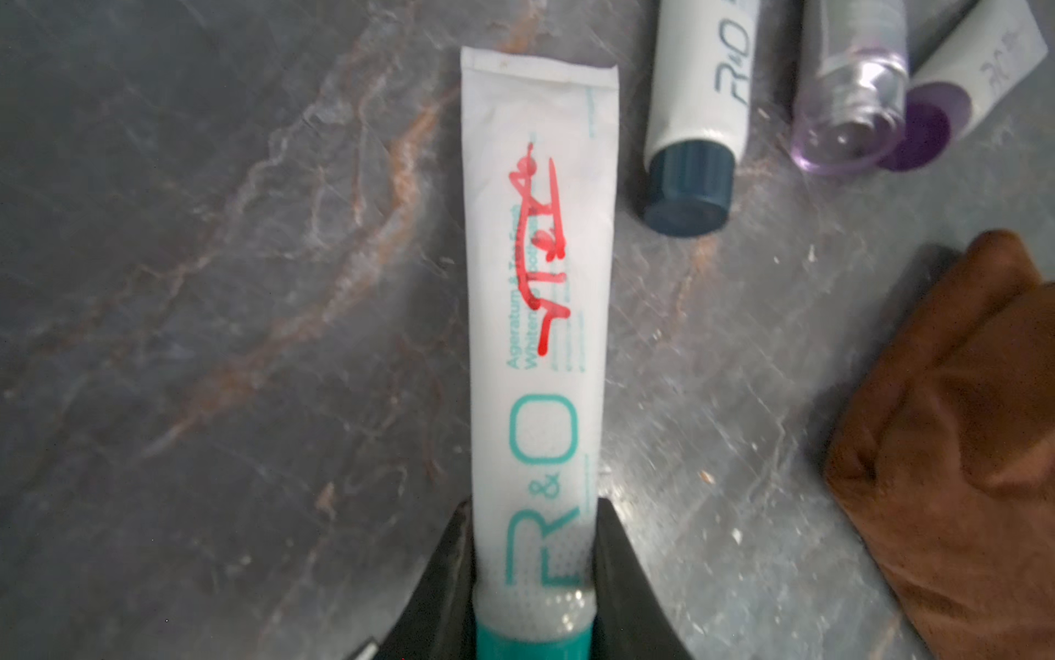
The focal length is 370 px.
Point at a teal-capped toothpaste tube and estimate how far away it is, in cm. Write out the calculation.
Location: (539, 257)
Opposite edges: (469, 353), (605, 353)
Apparent size = 605 - 469 = 136 px
Real size ≈ 3.3 cm
Depth = focal length · real size / apparent size = 370 · 3.3 / 136 = 9.0 cm
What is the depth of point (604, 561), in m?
0.074
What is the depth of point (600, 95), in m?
0.113
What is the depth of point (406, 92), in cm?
11.9
